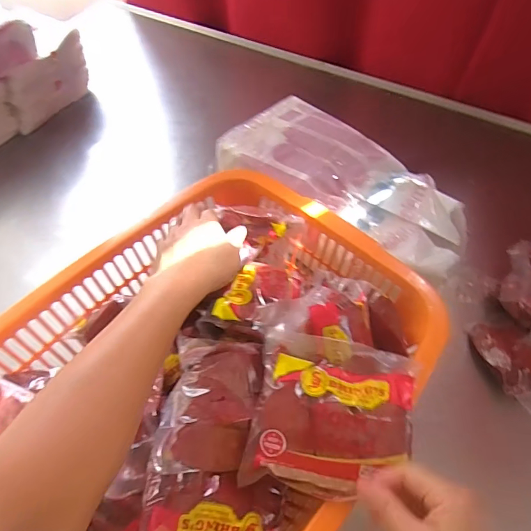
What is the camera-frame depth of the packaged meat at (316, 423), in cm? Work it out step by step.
Opposite edges: (252, 419), (411, 449)
Actual size across the view ≈ 14.2 cm
Size in pixels = √((411 − 252)² + (449 − 419)²) = 162 px
Focal length ≈ 410 px
Depth = focal length × actual size / size in pixels = 410 × 14.2 / 162 = 35.9 cm
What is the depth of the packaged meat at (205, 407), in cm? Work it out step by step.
Opposite edges: (224, 341), (191, 471)
Actual size across the view ≈ 12.4 cm
Size in pixels = √((224 − 191)² + (471 − 341)²) = 134 px
Depth = focal length × actual size / size in pixels = 410 × 12.4 / 134 = 37.9 cm
